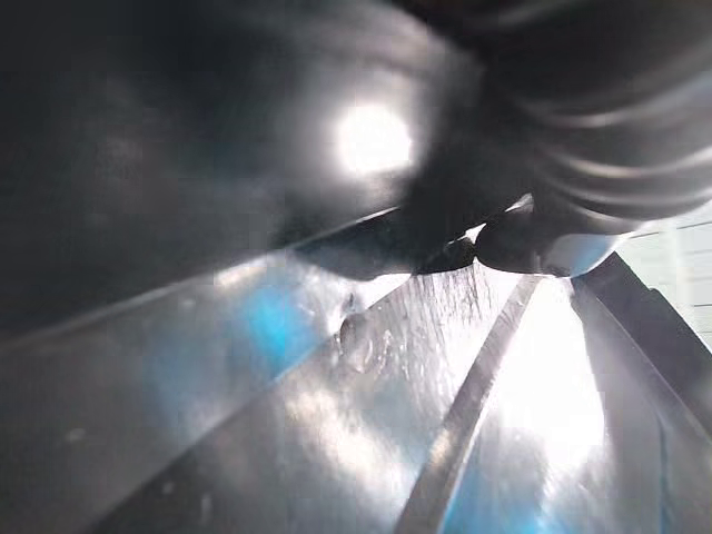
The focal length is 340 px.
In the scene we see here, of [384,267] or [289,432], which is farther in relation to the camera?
[384,267]

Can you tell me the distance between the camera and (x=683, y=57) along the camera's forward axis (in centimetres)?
3.2

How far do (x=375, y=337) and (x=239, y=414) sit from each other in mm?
32

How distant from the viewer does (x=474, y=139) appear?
0.261 ft

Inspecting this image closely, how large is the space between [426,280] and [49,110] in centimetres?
7.8

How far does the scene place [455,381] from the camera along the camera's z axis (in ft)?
0.28

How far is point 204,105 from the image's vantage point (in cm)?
4.0

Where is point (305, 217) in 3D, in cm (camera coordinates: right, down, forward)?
(-1.1, -1.2, 6.2)

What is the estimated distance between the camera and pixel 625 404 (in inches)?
5.39

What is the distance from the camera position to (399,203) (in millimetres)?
84

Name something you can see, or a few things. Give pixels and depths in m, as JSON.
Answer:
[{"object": "dark housing", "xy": [200, 135], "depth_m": 0.042}]

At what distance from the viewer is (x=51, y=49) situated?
30 mm

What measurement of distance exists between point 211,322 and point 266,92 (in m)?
0.04

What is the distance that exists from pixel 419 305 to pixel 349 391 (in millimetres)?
31

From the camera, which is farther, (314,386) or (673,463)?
(673,463)

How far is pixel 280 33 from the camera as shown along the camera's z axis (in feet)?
0.15

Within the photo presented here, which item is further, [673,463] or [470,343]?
[673,463]

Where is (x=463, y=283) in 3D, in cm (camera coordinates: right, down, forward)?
(3.0, 0.1, 10.3)
